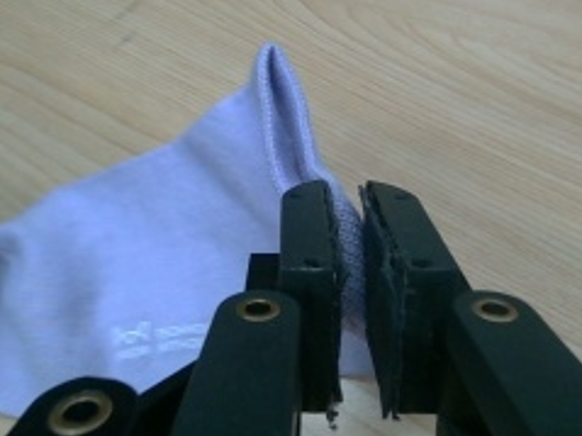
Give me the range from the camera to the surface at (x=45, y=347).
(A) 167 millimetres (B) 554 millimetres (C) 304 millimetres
A

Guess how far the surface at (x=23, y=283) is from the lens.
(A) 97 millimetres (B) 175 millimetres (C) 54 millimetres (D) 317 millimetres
B

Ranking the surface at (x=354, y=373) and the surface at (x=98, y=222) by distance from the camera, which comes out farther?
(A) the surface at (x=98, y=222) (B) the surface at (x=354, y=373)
A

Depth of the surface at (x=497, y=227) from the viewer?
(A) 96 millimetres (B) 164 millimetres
B

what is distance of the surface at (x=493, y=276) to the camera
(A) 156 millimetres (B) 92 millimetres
A

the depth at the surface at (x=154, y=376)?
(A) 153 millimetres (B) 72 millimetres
A

